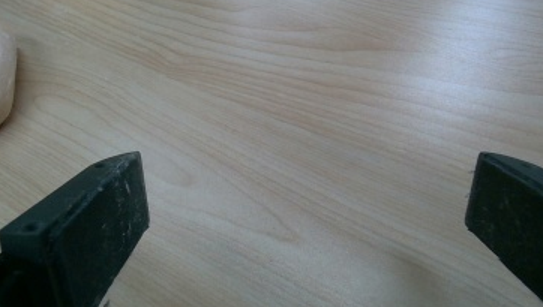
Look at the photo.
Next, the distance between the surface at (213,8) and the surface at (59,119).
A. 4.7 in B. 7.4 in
A
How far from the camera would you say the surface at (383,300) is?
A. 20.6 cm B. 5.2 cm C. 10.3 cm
C
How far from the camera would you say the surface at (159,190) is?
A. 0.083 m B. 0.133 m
B
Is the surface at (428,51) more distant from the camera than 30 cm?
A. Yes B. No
B
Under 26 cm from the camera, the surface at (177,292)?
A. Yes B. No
A
